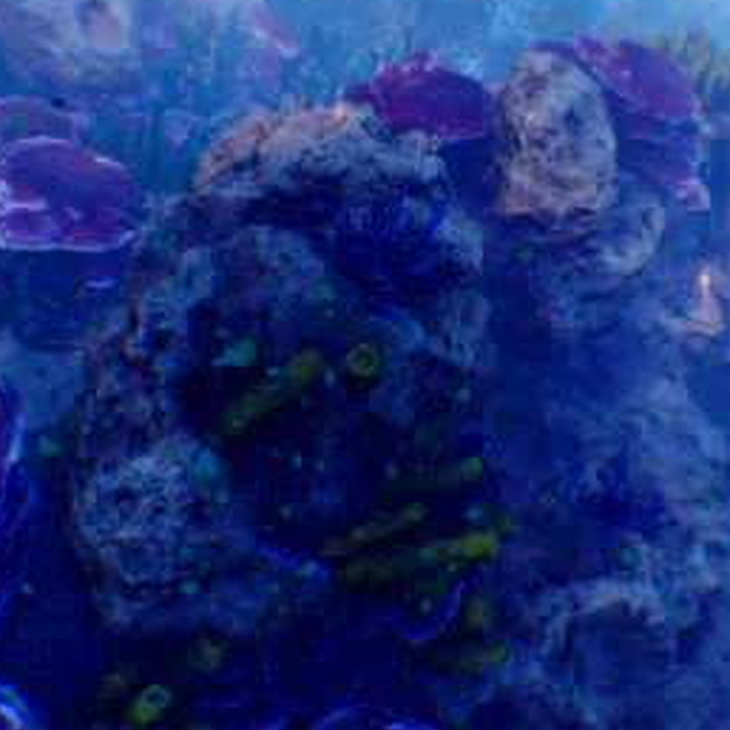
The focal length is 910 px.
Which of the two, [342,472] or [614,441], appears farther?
[614,441]

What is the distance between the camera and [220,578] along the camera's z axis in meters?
4.16

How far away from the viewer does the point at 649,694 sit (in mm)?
5229

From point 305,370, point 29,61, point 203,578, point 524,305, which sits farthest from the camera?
point 29,61

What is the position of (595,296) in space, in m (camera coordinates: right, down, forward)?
(1.64, -0.50, 6.37)

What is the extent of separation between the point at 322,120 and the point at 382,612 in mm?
2423

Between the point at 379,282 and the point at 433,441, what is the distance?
0.87 meters

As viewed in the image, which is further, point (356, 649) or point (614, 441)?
point (614, 441)

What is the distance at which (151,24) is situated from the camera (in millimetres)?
9770

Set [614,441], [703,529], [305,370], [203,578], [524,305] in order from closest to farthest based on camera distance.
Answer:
[305,370] < [203,578] < [703,529] < [524,305] < [614,441]

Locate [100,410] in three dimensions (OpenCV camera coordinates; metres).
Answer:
(-1.07, 0.15, 3.96)

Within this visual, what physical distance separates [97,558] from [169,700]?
650 mm

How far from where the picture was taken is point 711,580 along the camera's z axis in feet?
16.8

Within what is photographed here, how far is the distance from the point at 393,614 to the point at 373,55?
7430 millimetres

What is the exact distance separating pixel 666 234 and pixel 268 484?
5.10 metres

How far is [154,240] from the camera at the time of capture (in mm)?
4609

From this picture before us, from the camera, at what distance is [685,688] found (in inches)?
208

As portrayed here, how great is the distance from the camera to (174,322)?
153 inches

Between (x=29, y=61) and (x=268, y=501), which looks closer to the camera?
(x=268, y=501)

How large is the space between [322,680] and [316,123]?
266cm

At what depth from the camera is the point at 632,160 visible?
6.60 meters

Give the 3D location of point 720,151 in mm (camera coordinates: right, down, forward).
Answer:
(3554, -2121, 8592)

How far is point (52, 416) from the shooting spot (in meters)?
5.69
